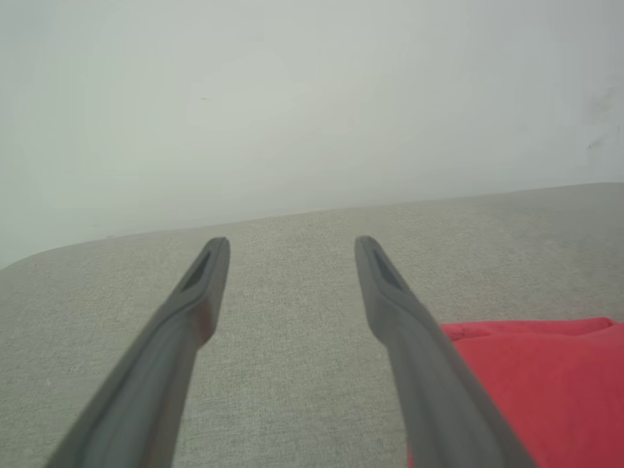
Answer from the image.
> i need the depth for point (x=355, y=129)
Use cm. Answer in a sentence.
Point (x=355, y=129) lies at roughly 62.0 centimeters from the camera.
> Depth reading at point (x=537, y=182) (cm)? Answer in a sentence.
Seen from the camera, point (x=537, y=182) lies at a depth of 73.7 centimeters.
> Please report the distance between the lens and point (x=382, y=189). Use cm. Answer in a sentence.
The picture puts point (x=382, y=189) at a depth of 68.7 centimeters.
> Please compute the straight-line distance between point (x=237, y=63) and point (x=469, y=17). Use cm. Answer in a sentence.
A string stretched from point (x=237, y=63) to point (x=469, y=17) would measure 42.8 centimeters.
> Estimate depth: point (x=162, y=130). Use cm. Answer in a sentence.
Looking through the camera, point (x=162, y=130) is about 57.2 centimeters away.
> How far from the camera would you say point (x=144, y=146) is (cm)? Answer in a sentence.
The distance from the camera to point (x=144, y=146) is 58.2 centimeters.
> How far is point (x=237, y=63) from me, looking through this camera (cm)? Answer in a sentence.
From the viewpoint of this photo, point (x=237, y=63) is 53.7 centimeters away.
